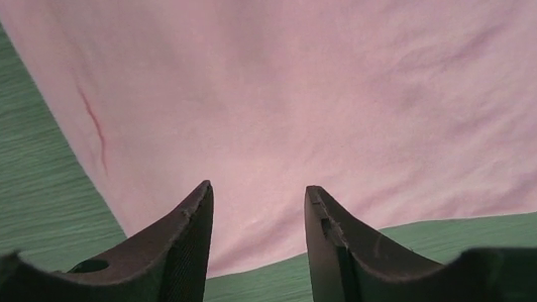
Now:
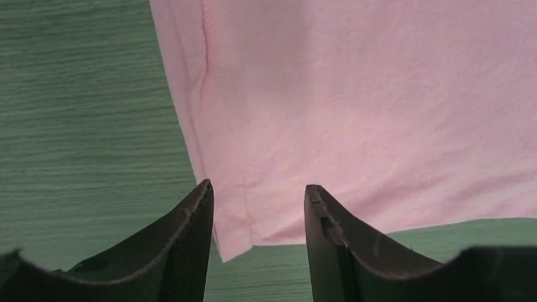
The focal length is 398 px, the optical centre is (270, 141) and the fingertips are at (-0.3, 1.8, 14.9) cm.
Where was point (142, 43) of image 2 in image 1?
[49, 132]
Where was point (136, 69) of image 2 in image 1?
[50, 151]
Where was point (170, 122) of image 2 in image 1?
[89, 189]
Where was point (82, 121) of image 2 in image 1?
[19, 199]
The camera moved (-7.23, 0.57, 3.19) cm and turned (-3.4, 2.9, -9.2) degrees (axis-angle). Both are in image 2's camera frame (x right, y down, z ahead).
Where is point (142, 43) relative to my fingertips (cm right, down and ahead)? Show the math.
Same point in image 1: (49, 132)
Lens distortion: small
With the camera's turn undone = (49, 132) rotated by (3.4, -2.9, 9.2) degrees = (27, 70)
Parallax in x = 27 − 142 = -115 px
Pixels from centre = 27 − 270 = -243 px
Depth = (focal length × move right − pixels from centre × move ahead) ÷ parallax = (398 × (-7.23) − (-243) × 3.19) ÷ (-115) = (-2877.54 − (-775.17)) ÷ (-115) = -2102.37 ÷ (-115) = 18.3 cm
Right of the camera = (x − centre x) × depth ÷ focal length = (142 − 270) × 18.3 ÷ 398 = -5.9 cm
Down from the camera = (y − centre y) × depth ÷ focal length = (43 − 141) × 18.3 ÷ 398 = -4.5 cm
From the fingertips = (right, down, depth) − fingertips = (-5.9, -4.5, 18.3) − (-0.3, 1.8, 14.9) = (-5.6, -6.3, 3.4) cm
Between the fingers? no
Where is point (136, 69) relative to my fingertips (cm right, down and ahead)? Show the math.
Same point in image 1: (50, 151)
Lens distortion: small
With the camera's turn undone = (50, 151) rotated by (3.4, -2.9, 9.2) degrees = (26, 89)
Parallax in x = 26 − 136 = -110 px
Pixels from centre = 26 − 270 = -244 px
Depth = (focal length × move right − pixels from centre × move ahead) ÷ parallax = (398 × (-7.23) − (-244) × 3.19) ÷ (-110) = (-2877.54 − (-778.36)) ÷ (-110) = -2099.18 ÷ (-110) = 19.1 cm
Right of the camera = (x − centre x) × depth ÷ focal length = (136 − 270) × 19.1 ÷ 398 = -6.4 cm
Down from the camera = (y − centre y) × depth ÷ focal length = (69 − 141) × 19.1 ÷ 398 = -3.5 cm
From the fingertips = (right, down, depth) − fingertips = (-6.4, -3.5, 19.1) − (-0.3, 1.8, 14.9) = (-6.1, -5.3, 4.2) cm
Between the fingers? no
